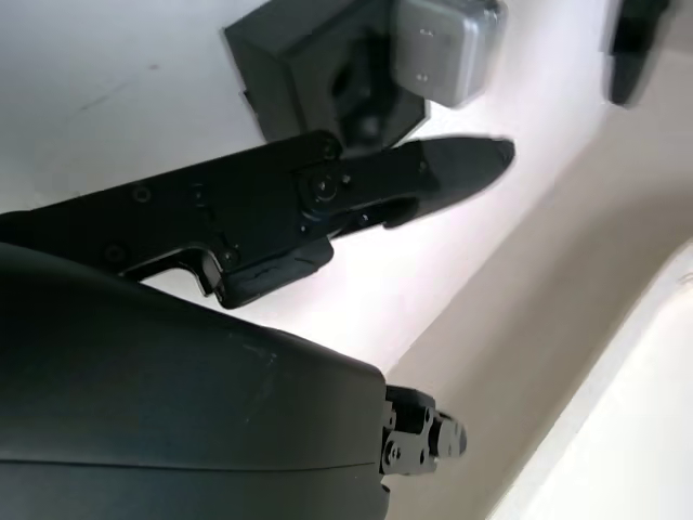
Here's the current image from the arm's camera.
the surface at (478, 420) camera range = 63.8 centimeters
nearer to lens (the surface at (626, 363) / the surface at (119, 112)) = The surface at (119, 112)
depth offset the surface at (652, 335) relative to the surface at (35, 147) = 51.8 centimeters
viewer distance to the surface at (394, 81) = 20.3 centimeters
